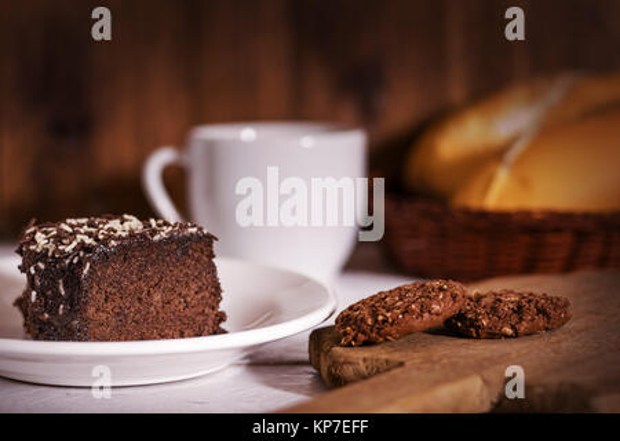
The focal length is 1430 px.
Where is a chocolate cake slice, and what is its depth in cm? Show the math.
Pixel: (117, 281)
Edges: (21, 270), (219, 287)
Size in the image = √((219 − 21)² + (287 − 270)²) = 199 px
Real size ≈ 7.6 cm
Distance = focal length × real size ÷ size in the image = 1430 × 7.6 ÷ 199 = 54.6 cm
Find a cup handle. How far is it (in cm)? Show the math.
Pixel: (157, 182)
Edges: (160, 148), (163, 218)
Size in the image = √((163 − 160)² + (218 − 148)²) = 70 px
Real size ≈ 3.5 cm
Distance = focal length × real size ÷ size in the image = 1430 × 3.5 ÷ 70 = 71.5 cm
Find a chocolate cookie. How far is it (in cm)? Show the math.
Pixel: (400, 312)
Edges: (338, 331), (466, 291)
Size in the image = √((466 − 338)² + (331 − 291)²) = 134 px
Real size ≈ 4.8 cm
Distance = focal length × real size ÷ size in the image = 1430 × 4.8 ÷ 134 = 51.2 cm
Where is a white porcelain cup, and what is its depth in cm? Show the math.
Pixel: (279, 181)
Edges: (143, 167), (356, 222)
Size in the image = √((356 − 143)² + (222 − 167)²) = 220 px
Real size ≈ 10.5 cm
Distance = focal length × real size ÷ size in the image = 1430 × 10.5 ÷ 220 = 68.2 cm
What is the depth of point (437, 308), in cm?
51.5
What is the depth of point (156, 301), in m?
0.55
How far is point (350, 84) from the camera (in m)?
0.82
